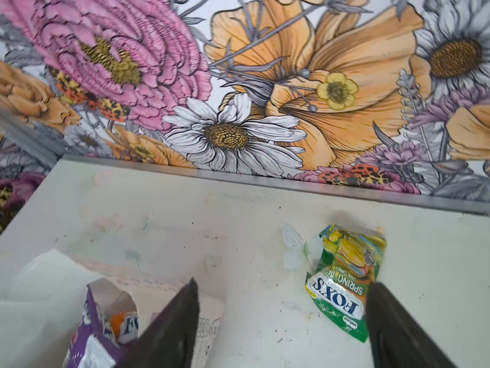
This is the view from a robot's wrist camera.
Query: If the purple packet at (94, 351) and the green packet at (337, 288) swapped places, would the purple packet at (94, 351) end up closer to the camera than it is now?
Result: no
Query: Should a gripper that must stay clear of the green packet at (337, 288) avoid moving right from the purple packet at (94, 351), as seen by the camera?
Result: yes
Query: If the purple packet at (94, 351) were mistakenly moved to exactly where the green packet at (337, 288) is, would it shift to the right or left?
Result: right
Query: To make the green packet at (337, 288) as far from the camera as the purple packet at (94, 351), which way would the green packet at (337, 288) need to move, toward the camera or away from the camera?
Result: toward the camera
